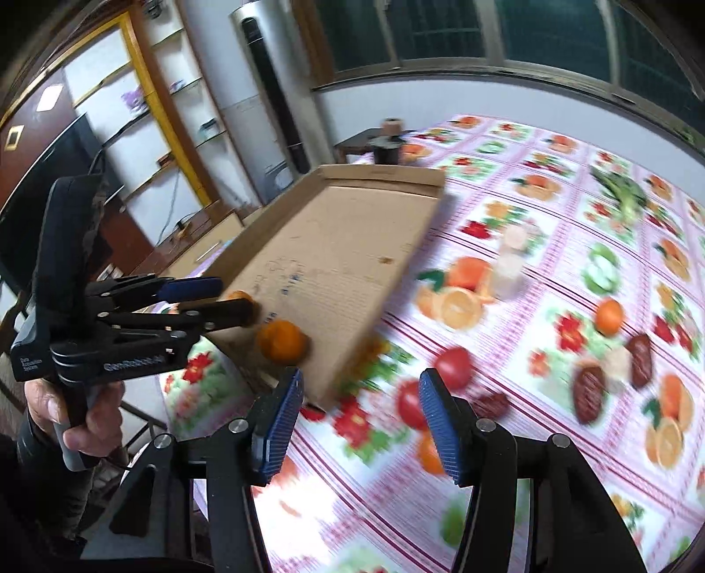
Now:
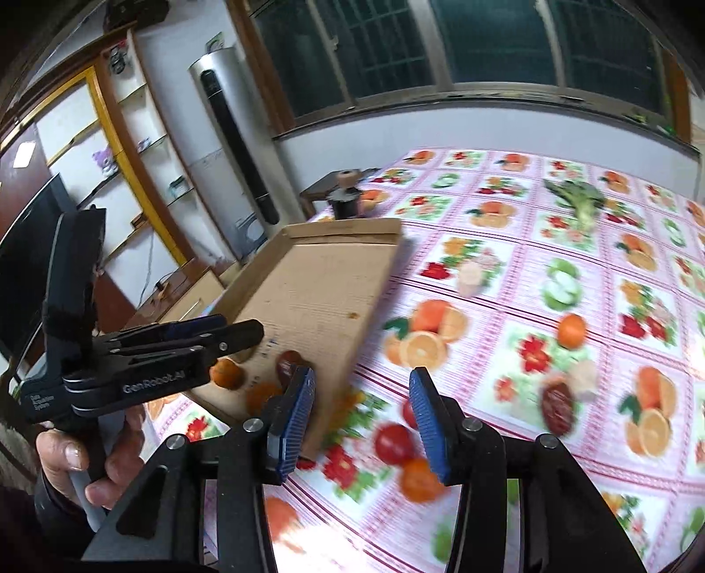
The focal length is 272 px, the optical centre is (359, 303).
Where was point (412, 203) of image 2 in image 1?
[456, 162]
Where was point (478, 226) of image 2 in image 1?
[522, 195]
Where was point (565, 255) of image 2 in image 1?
[607, 242]
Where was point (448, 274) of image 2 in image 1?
[489, 235]
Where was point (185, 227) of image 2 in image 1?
[212, 168]
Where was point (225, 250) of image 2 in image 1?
[252, 195]
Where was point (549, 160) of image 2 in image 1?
[597, 149]
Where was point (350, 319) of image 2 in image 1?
[383, 264]
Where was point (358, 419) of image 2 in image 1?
[379, 371]
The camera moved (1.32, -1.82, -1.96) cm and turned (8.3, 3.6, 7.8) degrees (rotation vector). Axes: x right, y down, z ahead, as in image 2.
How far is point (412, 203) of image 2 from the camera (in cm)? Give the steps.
Same point in image 1: (456, 162)
Lens distortion: too large to triangulate
Depth ≈ 46.4 cm
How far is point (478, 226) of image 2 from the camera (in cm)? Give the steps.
Same point in image 1: (522, 195)
Lens distortion: too large to triangulate
Depth ≈ 35.7 cm
